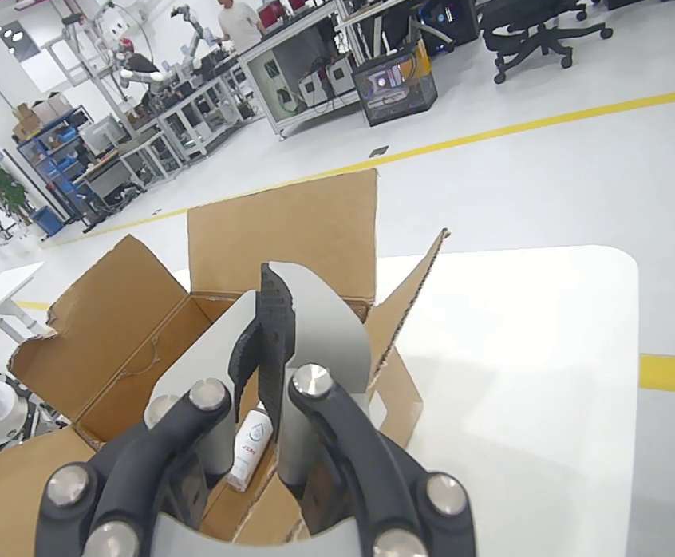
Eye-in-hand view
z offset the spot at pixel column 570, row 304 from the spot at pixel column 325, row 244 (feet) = 0.3
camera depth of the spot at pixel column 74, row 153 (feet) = 16.8
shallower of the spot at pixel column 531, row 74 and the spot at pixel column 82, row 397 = spot at pixel column 82, row 397
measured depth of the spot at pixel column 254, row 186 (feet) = 10.8
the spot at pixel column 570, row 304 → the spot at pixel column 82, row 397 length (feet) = 1.9
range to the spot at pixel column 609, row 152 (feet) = 5.6
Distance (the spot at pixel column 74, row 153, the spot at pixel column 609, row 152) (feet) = 20.4
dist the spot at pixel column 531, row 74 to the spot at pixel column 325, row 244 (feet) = 9.3
